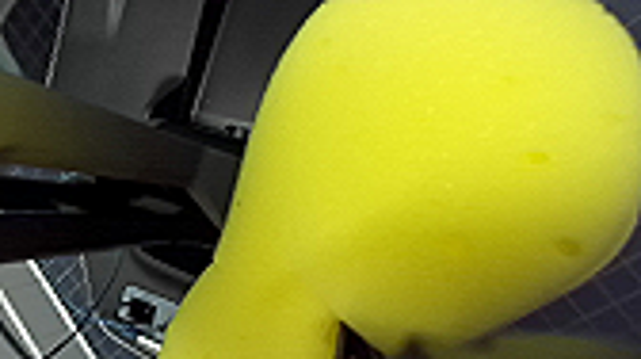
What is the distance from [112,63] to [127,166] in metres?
0.367

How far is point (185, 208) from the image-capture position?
9.82 inches

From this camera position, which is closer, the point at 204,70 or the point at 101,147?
the point at 101,147

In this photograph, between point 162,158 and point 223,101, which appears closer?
point 162,158

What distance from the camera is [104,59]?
45.4cm

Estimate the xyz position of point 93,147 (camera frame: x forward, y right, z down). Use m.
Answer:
(0.147, -0.096, -0.016)

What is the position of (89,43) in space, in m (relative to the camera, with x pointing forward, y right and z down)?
(0.461, -0.309, -0.193)

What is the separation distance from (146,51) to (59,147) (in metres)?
0.362

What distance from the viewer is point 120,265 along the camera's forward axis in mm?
442

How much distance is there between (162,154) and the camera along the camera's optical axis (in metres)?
0.187

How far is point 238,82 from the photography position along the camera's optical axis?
437 millimetres

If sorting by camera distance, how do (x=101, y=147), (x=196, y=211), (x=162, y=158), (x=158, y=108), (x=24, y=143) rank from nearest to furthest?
1. (x=24, y=143)
2. (x=101, y=147)
3. (x=162, y=158)
4. (x=196, y=211)
5. (x=158, y=108)

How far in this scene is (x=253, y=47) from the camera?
1.434ft

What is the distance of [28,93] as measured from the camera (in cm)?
12.0

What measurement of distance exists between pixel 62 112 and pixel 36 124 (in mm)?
11

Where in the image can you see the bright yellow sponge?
(429, 181)

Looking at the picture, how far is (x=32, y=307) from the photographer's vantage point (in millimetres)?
898

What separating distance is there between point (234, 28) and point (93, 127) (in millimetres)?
355
